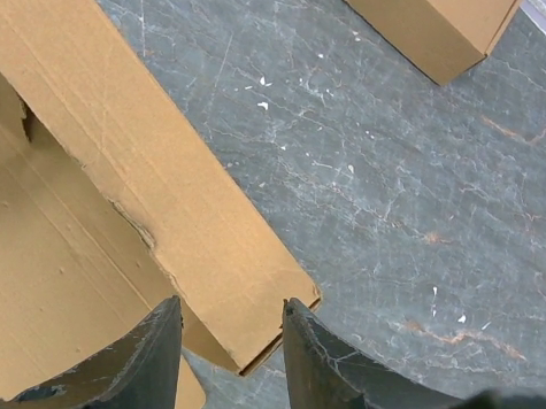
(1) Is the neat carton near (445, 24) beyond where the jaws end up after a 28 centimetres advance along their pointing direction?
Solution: Yes
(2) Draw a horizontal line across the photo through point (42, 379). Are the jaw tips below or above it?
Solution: In the photo, the jaw tips are above point (42, 379).
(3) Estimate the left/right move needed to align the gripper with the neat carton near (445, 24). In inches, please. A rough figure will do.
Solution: For the neat carton near (445, 24): 8 inches to the right.
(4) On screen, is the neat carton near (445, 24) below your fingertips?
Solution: No.
